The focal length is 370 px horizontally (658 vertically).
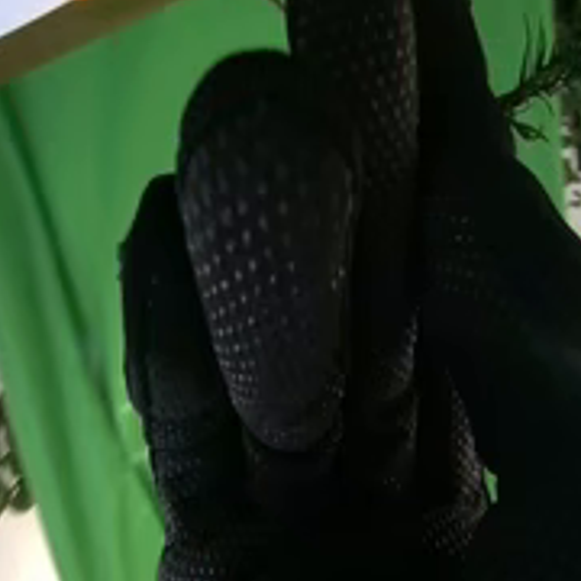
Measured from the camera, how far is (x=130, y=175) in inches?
48.32

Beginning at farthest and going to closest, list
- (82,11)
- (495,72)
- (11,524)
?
(11,524), (495,72), (82,11)

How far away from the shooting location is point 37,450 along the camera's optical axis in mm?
1302

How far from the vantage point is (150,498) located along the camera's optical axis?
52.23 inches

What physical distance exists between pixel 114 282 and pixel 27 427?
40.5 centimetres

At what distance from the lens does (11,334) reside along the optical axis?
50.02 inches

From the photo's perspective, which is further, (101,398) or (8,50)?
(101,398)

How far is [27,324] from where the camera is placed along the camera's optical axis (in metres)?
1.277

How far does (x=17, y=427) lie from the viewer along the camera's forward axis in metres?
1.300

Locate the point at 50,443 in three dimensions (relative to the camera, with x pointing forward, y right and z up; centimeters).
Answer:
(130.4, -81.0, -29.3)

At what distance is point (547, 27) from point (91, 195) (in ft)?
4.842

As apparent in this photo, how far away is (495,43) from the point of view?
108.8 centimetres

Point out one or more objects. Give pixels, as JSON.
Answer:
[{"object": "green sprig", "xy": [579, 72]}]

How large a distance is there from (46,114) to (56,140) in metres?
0.052

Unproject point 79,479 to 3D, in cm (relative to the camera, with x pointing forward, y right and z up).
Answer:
(132.1, -72.7, -36.8)

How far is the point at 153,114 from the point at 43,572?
321.9cm

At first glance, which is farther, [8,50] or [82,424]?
[82,424]

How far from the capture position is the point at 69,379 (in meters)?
1.286
